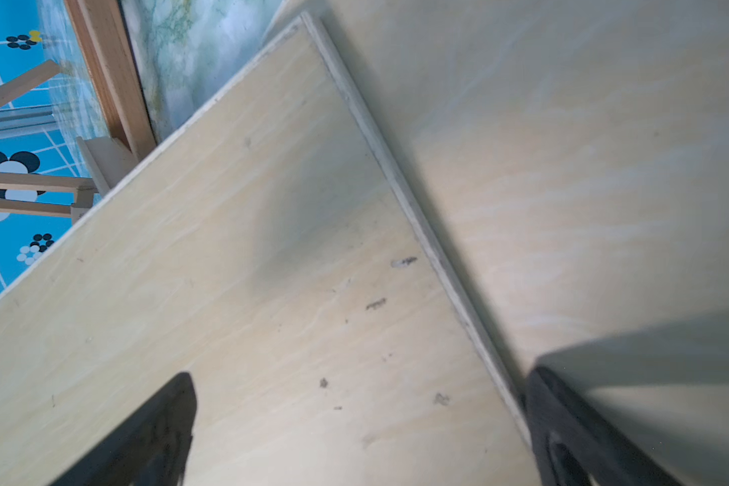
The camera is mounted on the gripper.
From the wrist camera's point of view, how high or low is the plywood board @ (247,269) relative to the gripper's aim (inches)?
0.3 inches up.
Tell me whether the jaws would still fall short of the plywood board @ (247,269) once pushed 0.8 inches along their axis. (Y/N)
Y.
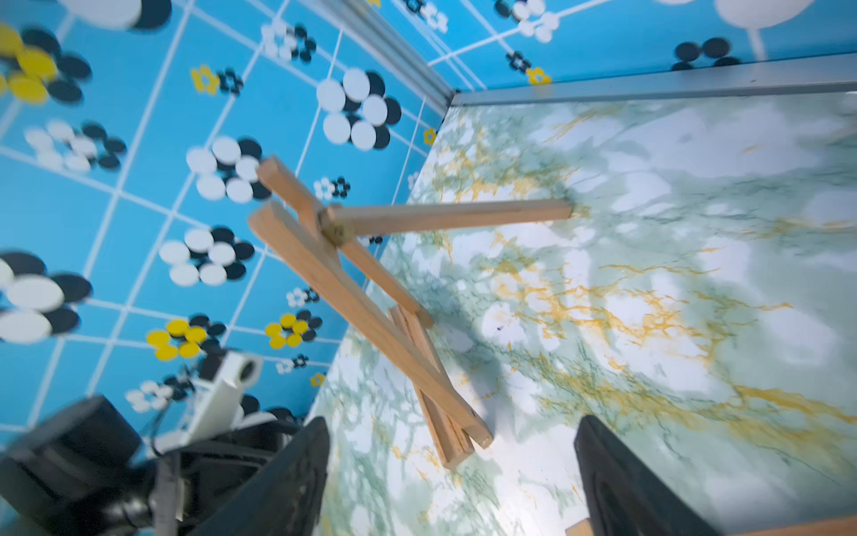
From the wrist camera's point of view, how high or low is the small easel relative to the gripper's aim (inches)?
1.1 inches up.
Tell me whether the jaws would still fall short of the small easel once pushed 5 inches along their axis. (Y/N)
N.
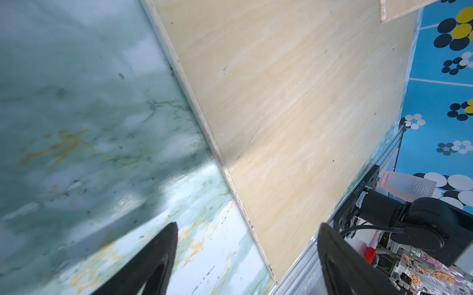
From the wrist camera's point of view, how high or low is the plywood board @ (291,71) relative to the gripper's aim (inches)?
2.9 inches up.
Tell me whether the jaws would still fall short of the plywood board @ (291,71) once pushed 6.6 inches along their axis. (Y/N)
N.
